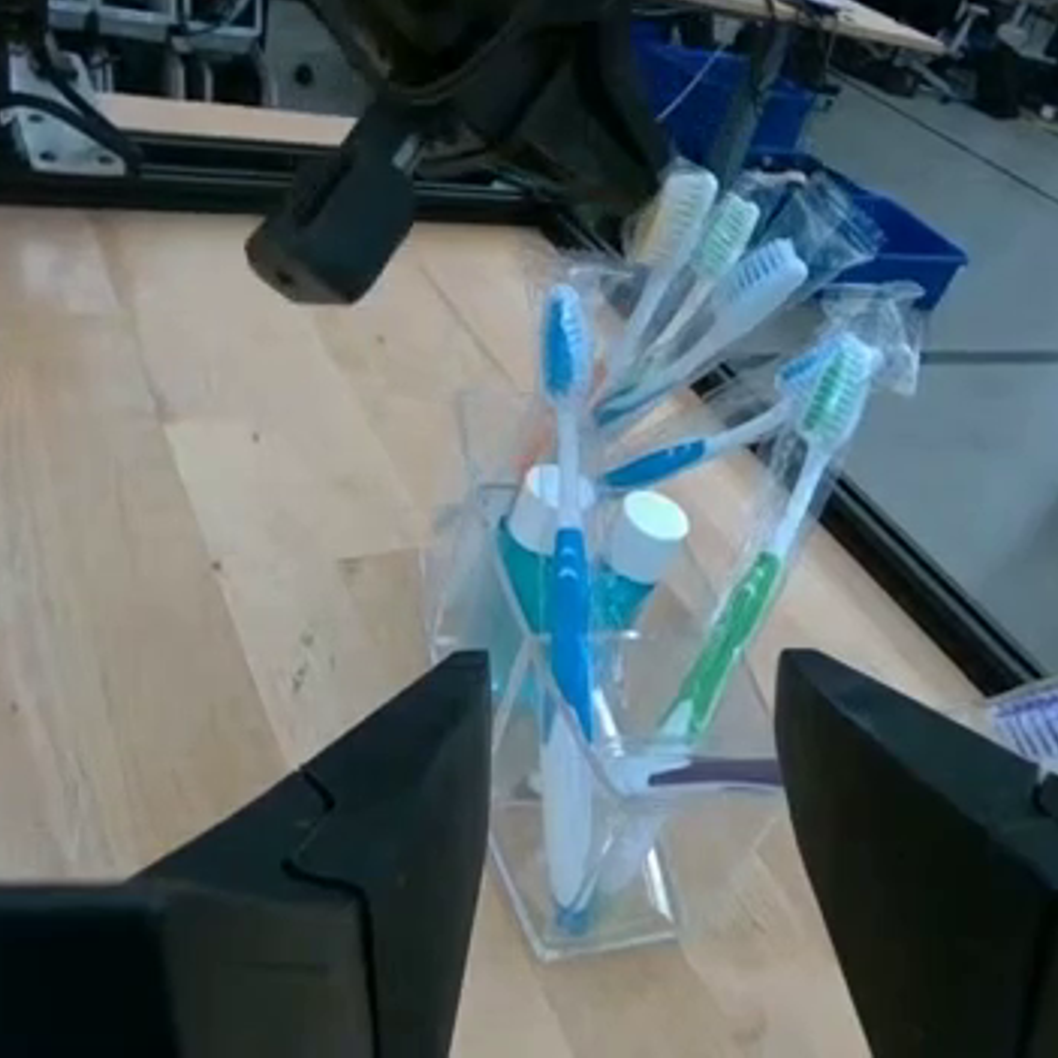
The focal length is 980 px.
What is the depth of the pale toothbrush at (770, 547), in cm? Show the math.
Physical span ≈ 12.2 cm
Opposite edges: (685, 736), (861, 346)
Span in pixels = sqrt((861 - 685)^2 + (736 - 346)^2) = 428 px
Depth = focal length * physical span / span in pixels = 980 * 12.2 / 428 = 27.9 cm
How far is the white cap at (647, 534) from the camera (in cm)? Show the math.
Physical span ≈ 2.9 cm
Opposite edges: (630, 580), (663, 496)
Span in pixels = sqrt((663 - 630)^2 + (580 - 496)^2) = 90 px
Depth = focal length * physical span / span in pixels = 980 * 2.9 / 90 = 31.6 cm
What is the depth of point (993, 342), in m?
3.06
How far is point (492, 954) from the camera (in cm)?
28.4
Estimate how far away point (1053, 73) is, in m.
5.39
